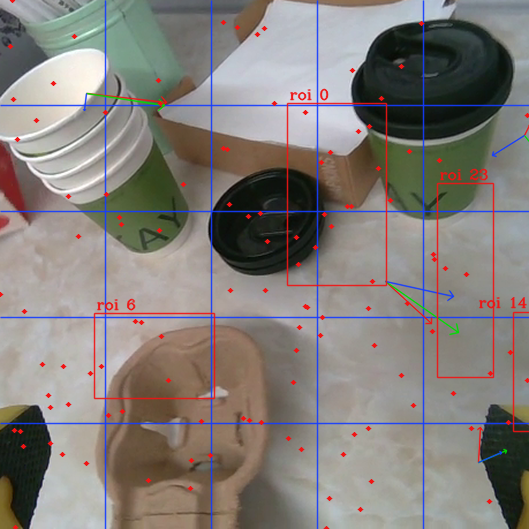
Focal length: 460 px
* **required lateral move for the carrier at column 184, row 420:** left
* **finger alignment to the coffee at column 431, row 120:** right: 8.9 centimetres; up: 3.4 centimetres
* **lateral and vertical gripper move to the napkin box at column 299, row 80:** right: 3.2 centimetres; up: 3.9 centimetres
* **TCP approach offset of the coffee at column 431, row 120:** 17.8 centimetres
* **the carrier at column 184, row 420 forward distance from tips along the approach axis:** 15.9 centimetres
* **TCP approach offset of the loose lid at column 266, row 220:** 26.9 centimetres
